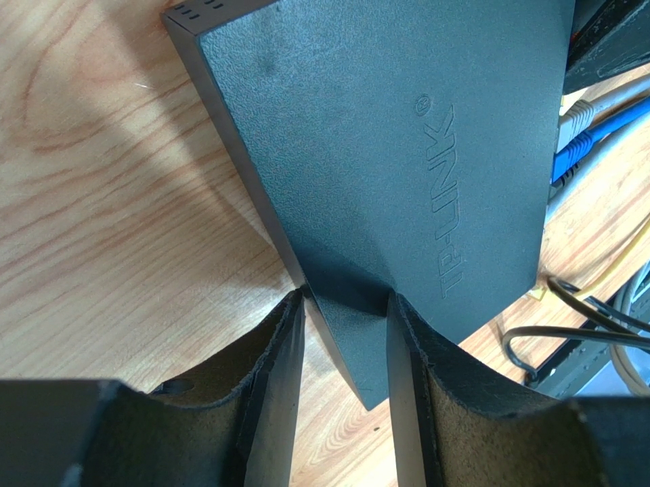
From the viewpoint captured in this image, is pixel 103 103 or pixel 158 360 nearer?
pixel 103 103

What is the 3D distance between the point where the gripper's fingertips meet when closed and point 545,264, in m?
0.17

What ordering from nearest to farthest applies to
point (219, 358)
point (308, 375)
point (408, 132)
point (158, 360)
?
point (219, 358), point (408, 132), point (158, 360), point (308, 375)

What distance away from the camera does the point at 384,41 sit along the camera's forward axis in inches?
3.72

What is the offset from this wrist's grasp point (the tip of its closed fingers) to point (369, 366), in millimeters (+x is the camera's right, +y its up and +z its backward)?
(9, -25, -12)

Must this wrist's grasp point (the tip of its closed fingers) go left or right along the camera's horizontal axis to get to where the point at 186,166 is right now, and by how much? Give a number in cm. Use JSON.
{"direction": "left", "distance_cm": 4.2}

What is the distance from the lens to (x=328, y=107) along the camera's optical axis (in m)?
0.10

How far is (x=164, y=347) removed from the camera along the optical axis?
142 mm

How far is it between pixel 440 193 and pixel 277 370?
0.246 ft

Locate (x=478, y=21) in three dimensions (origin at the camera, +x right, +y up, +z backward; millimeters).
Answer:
(37, 54, -104)

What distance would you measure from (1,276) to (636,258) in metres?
0.41

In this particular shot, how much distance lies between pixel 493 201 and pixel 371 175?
5.6 cm

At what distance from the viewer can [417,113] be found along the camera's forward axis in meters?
0.11

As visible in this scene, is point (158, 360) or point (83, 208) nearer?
point (83, 208)

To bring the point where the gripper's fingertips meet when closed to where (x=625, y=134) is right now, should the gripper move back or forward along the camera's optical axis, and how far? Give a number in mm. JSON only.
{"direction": "forward", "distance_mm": 54}

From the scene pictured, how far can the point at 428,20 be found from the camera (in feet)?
0.32

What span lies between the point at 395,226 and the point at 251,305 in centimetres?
5.8

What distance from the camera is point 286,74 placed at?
0.09 m

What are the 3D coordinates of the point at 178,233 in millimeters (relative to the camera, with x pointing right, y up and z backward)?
(-40, 3, -123)

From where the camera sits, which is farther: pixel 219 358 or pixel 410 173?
pixel 410 173

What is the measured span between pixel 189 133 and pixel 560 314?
12.32 inches

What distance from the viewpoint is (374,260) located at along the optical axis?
131 millimetres

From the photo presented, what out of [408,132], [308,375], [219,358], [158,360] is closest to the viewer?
[219,358]

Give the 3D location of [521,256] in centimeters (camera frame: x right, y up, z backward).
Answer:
(8.2, -0.5, -17.8)

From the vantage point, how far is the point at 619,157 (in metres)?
0.23

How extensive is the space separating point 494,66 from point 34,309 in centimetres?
13.4

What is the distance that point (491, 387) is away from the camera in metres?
0.07
